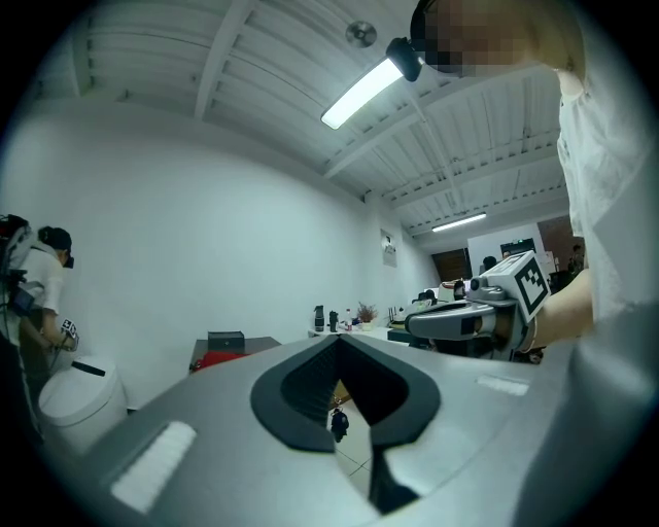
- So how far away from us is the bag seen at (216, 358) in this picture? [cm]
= 39.5
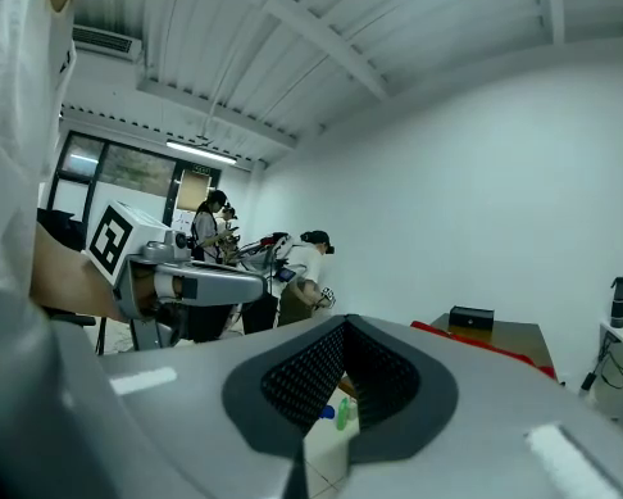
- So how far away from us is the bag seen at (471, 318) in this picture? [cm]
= 79.3
